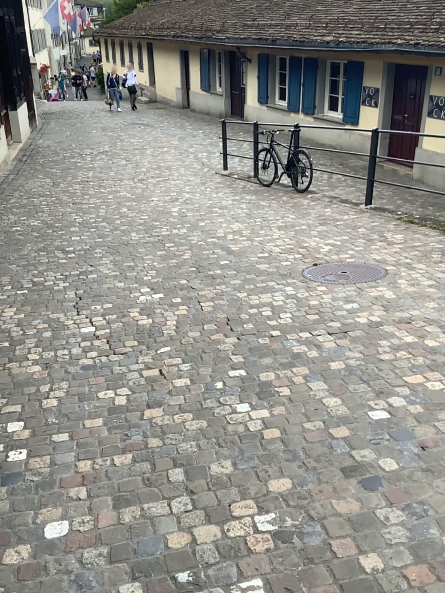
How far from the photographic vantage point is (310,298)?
479 centimetres

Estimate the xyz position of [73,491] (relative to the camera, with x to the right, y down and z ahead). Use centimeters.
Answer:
(-61, 80, 257)

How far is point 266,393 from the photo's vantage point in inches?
132

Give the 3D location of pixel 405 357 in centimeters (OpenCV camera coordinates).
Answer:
(107, 36, 366)

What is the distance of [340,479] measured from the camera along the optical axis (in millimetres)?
2524

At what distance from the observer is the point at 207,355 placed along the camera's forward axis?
3892 mm

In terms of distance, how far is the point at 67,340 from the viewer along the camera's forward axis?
4212mm

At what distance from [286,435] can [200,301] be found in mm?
2055

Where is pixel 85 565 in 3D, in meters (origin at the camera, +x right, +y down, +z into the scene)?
(-0.47, 0.91, 2.14)

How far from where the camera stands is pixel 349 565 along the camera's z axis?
6.71 ft

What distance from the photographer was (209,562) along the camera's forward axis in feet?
6.91

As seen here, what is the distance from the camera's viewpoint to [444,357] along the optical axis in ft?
11.8

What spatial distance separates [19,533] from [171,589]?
2.22 ft

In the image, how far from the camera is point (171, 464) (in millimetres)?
2732
